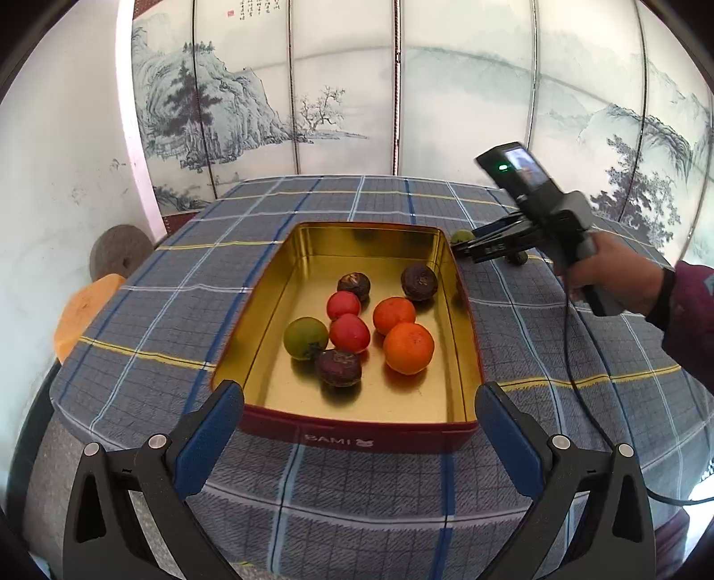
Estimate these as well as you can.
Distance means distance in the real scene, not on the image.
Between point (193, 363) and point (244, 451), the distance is four inches.
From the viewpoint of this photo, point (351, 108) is thirty-three inches away.
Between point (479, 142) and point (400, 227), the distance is thirty-one inches.
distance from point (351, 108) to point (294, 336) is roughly thirty-nine inches
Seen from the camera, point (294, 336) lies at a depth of eight inches.
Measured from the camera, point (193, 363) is nine inches away.
